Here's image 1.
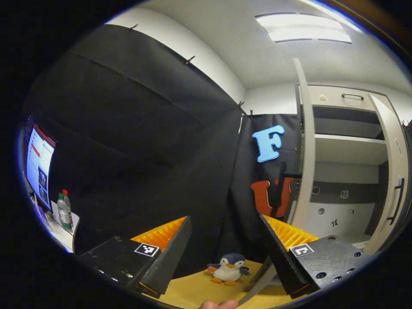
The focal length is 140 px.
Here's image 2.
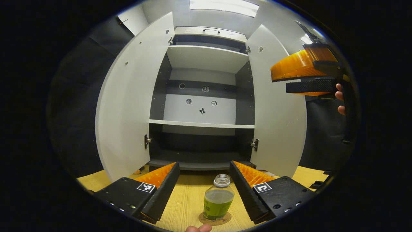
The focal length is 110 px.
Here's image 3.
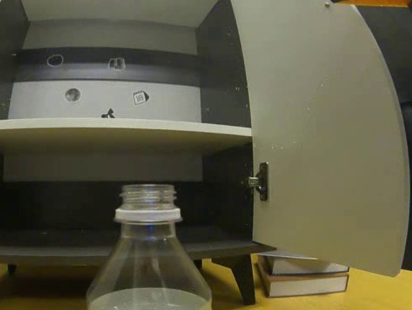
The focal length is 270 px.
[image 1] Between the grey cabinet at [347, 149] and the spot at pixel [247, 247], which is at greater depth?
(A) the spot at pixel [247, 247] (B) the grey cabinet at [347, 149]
A
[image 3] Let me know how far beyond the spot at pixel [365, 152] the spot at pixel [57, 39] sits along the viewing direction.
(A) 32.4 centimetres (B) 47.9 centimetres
A
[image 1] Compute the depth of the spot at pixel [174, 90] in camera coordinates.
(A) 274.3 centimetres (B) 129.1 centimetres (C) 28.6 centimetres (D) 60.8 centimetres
D
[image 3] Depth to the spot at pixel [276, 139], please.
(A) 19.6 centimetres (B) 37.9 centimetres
B
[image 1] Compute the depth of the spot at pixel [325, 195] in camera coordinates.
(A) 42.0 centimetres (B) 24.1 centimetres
A
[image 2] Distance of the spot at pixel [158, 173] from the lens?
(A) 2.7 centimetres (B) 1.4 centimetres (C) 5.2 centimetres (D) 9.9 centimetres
D
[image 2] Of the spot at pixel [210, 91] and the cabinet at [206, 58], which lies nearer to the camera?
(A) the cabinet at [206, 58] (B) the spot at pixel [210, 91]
A
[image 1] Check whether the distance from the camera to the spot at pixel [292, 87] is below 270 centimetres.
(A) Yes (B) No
A
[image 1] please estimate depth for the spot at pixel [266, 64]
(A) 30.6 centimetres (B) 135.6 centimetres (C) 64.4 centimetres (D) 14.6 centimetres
B
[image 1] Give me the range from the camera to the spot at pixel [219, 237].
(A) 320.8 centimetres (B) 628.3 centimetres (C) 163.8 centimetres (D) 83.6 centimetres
D
